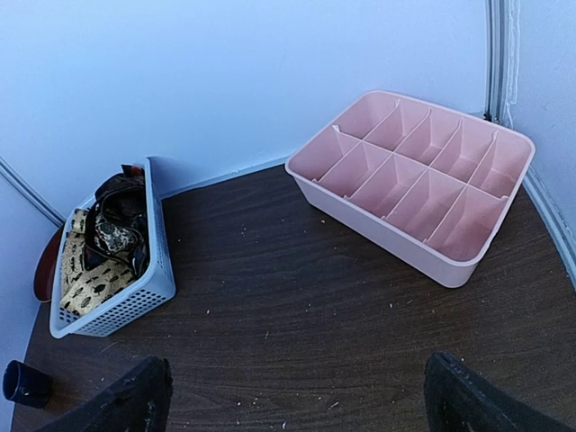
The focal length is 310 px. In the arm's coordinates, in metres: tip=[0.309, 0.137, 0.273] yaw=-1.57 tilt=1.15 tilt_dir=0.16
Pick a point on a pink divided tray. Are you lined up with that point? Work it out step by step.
Pink divided tray: pixel (420, 175)
Going straight down, the gripper lands at: (375, 411)
Offset right in the image ≈ 0.109 m
Offset up in the image ≈ 0.261 m
Image right, in the arm's axes = (cos(yaw), sin(yaw)) = (cos(-1.57), sin(-1.57)) = (0.001, -1.000)
Image up, in the arm's axes = (-sin(yaw), cos(yaw)) = (1.000, 0.001)
Move = offset right × image right + offset up × image up = 0.109 × (0.001, -1.000) + 0.261 × (1.000, 0.001) = (0.261, -0.109) m
Target = tip + move = (0.309, 0.137) + (0.261, -0.109) = (0.570, 0.028) m
Length of the move = √(0.261² + (-0.109)²) = 0.283 m
Lined up (within 0.02 m)? 0.283 ≥ 0.02, so no
